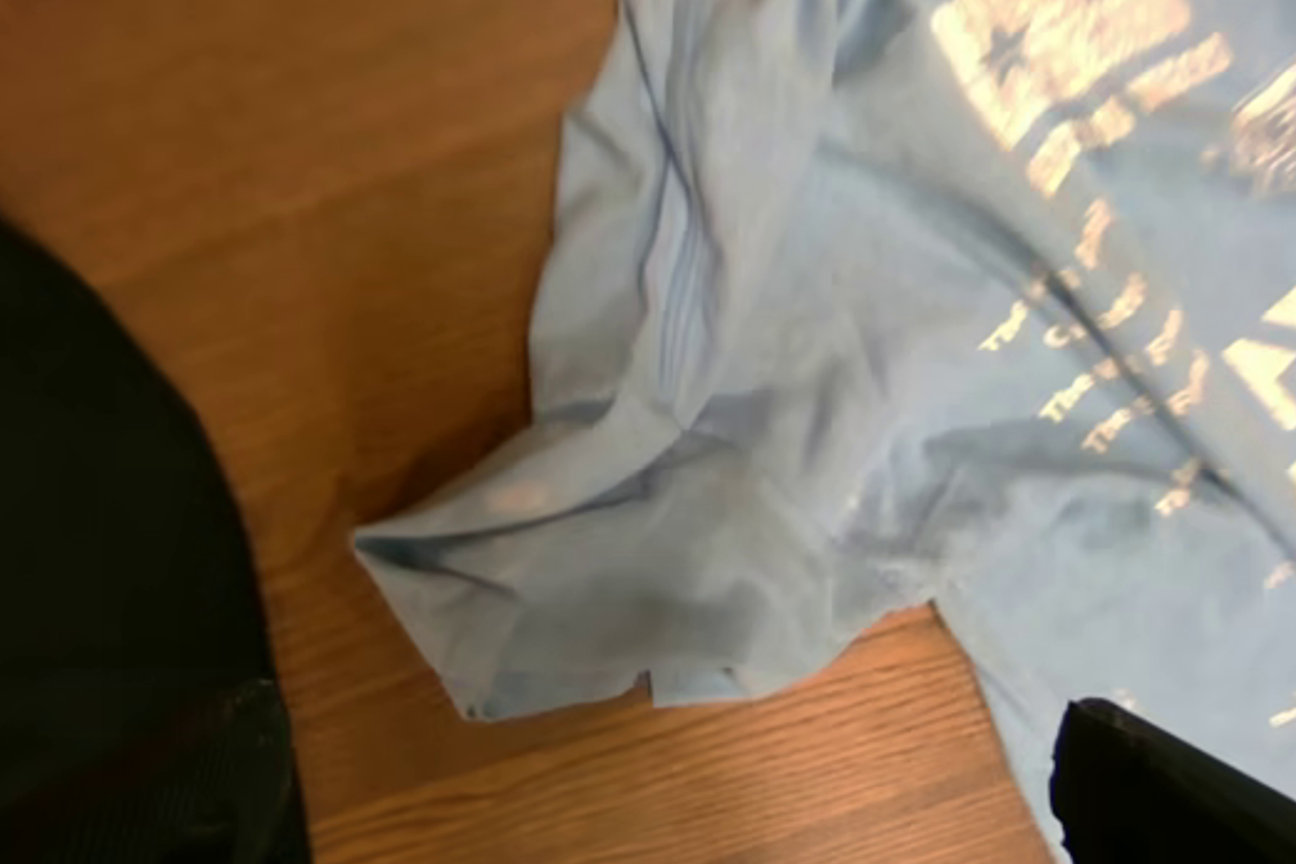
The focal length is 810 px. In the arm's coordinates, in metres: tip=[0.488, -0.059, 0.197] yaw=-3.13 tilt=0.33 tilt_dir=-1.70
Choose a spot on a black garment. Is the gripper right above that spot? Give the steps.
Black garment: pixel (3, 460)
Spot straight below the gripper: (647, 466)
Offset right in the image: about -0.219 m
Offset up in the image: about 0.004 m
Image right, in the arm's axes = (cos(yaw), sin(yaw)) = (cos(-3.13), sin(-3.13)) = (-1.000, -0.012)
Image up, in the arm's axes = (-sin(yaw), cos(yaw)) = (0.012, -1.000)
Move = offset right * image right + offset up * image up = -0.219 * (-1.000, -0.012) + 0.004 * (0.012, -1.000) = (0.219, -0.001) m
New position = tip + move = (0.488, -0.059) + (0.219, -0.001) = (0.707, -0.060) m
Distance to move = sqrt(0.219^2 + (-0.001)^2) = 0.219 m
Lined up (within 0.02 m)? 0.219 >= 0.02, so no
